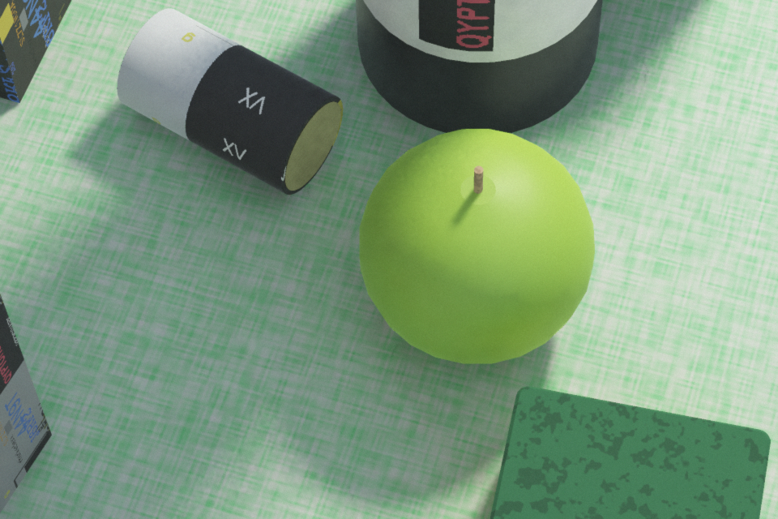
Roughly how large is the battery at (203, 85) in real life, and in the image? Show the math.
Real size ≈ 6.8 cm
Edges: (129, 44), (328, 154)
Apparent size = sqrt((328 - 129)^2 + (154 - 44)^2) = 227 px
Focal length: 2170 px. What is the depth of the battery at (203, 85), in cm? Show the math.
Distance from the camera = focal length * real size / apparent size = 2170 * 6.8 / 227 = 65.0 cm
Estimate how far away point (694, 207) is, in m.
0.655
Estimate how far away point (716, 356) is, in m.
0.630
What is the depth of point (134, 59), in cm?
65.0
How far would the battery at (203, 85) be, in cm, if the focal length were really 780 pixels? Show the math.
Distance from the camera = focal length * real size / apparent size = 780 * 6.8 / 227 = 23.4 cm
